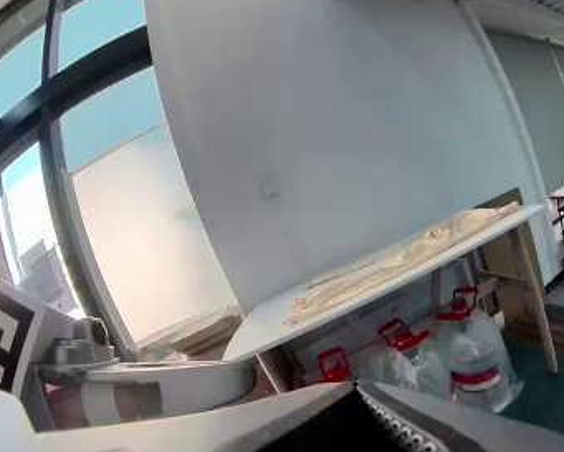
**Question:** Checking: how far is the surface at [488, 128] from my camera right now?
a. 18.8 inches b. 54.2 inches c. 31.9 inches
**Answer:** b

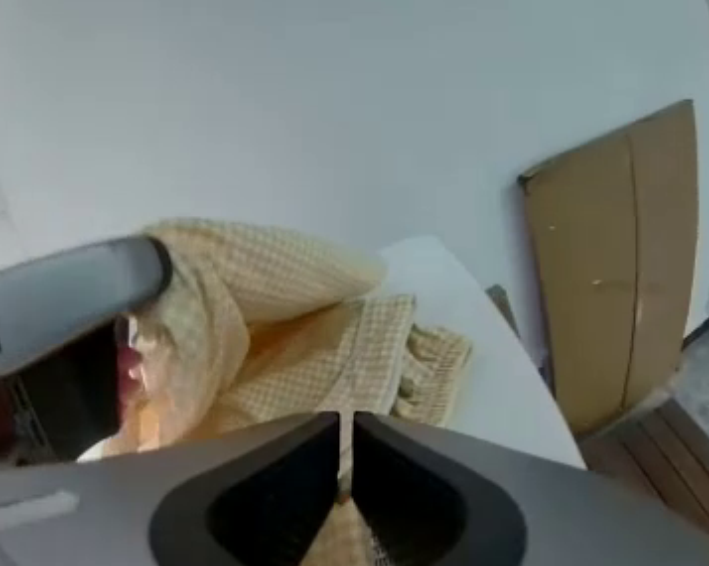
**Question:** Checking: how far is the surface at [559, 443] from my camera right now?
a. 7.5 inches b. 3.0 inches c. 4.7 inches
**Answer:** c

